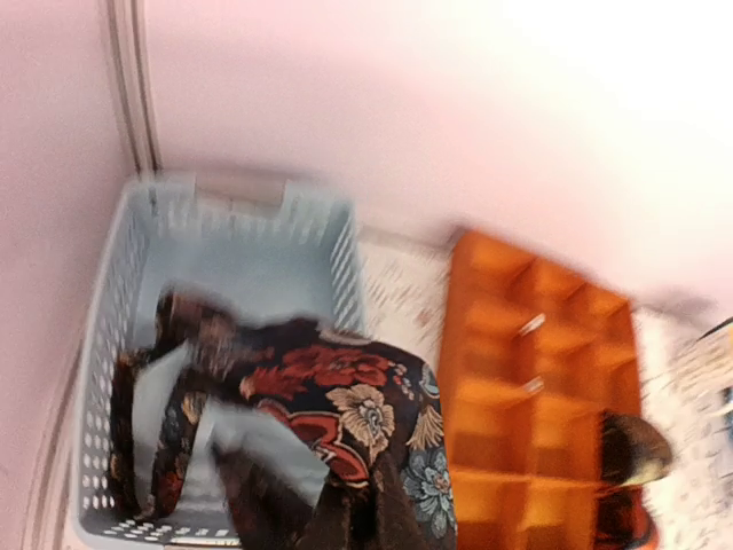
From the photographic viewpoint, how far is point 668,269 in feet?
1.57

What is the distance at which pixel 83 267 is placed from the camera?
0.35 m

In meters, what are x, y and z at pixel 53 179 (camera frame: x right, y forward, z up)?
(-0.269, 0.260, 0.078)

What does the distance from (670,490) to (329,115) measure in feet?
2.25

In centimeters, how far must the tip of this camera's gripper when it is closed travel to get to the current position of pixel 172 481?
25.8

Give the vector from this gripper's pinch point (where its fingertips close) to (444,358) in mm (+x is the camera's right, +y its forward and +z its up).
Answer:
(86, 303, -41)

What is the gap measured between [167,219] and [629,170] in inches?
19.72

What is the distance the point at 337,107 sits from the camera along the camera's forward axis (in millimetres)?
340

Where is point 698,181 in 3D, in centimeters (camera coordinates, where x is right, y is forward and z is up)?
(40.8, 34.6, 10.7)

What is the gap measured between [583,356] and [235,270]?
1.396ft

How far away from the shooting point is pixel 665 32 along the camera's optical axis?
0.747 feet

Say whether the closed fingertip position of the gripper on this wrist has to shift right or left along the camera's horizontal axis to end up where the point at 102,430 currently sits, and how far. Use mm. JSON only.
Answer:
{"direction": "left", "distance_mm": 207}

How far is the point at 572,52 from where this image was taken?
0.27m

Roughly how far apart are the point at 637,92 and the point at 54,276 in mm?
582

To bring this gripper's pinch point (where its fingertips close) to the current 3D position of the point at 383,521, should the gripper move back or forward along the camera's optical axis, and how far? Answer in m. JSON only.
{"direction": "back", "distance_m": 0.031}

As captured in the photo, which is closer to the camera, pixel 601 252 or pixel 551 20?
pixel 551 20

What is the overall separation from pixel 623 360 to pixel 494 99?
1.206 ft

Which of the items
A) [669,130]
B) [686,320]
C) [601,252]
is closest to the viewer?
[669,130]

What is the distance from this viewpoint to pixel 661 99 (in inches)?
11.04

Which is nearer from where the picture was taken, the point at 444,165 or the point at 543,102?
the point at 543,102

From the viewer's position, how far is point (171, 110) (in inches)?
13.57

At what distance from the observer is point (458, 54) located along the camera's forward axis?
0.29 metres

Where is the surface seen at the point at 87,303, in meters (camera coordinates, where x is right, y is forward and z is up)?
(-0.313, 0.368, -0.038)

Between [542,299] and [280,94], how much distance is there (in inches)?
15.47

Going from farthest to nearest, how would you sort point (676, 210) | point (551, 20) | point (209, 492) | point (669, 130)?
point (676, 210)
point (669, 130)
point (209, 492)
point (551, 20)

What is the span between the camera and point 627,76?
0.27 meters
